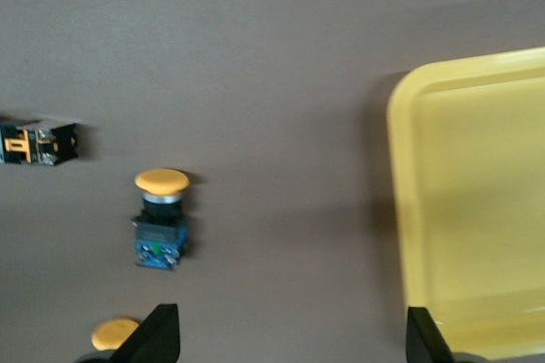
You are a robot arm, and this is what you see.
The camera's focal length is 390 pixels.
<question>Taking min over x of the image's centre point and the tray at pixel (521, 204), which would be picked, the object or the centre?</question>
<answer>The centre.</answer>
<question>If air were blown at the yellow-capped button at pixel (161, 219) from the outside inward toward the photo's middle, which way would the yellow-capped button at pixel (161, 219) be pushed, left or right?</question>
<answer>Right.</answer>
<question>Is the right half of the image free of the tray at pixel (521, 204)?</question>
<answer>No.</answer>
